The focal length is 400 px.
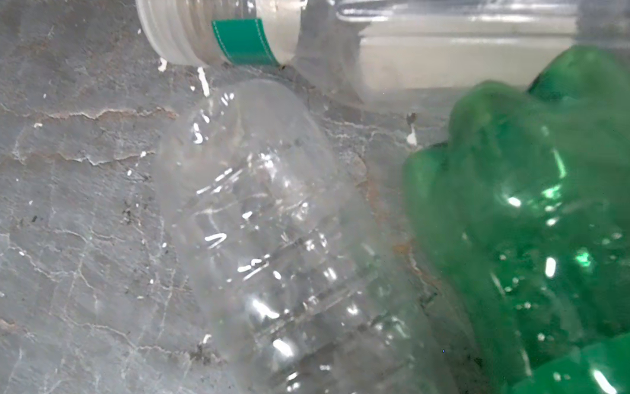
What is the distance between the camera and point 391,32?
11.2 centimetres

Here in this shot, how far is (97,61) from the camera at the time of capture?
19.8 centimetres

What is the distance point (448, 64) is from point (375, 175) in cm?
4.7

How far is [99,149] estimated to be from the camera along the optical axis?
7.20 inches

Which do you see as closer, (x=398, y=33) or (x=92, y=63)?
(x=398, y=33)

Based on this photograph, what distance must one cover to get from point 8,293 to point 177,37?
0.428ft

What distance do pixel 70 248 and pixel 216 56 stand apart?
0.101 m

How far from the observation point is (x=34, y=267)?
0.172 m

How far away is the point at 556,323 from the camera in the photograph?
7.7 cm

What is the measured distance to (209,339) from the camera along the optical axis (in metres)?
0.147

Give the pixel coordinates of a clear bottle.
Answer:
(304, 283)

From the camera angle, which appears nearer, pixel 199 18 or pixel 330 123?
pixel 199 18

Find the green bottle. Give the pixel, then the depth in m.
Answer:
(594,252), 0.077 m

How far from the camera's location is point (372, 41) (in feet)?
0.379

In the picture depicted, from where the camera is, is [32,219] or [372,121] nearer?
[372,121]

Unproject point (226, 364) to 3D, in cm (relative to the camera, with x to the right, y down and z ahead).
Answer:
(-3.3, 5.9, 14.3)

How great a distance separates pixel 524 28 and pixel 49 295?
0.638ft

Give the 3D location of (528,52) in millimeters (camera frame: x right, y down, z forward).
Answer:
(54, -34, 106)

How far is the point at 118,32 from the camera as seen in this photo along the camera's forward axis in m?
0.200
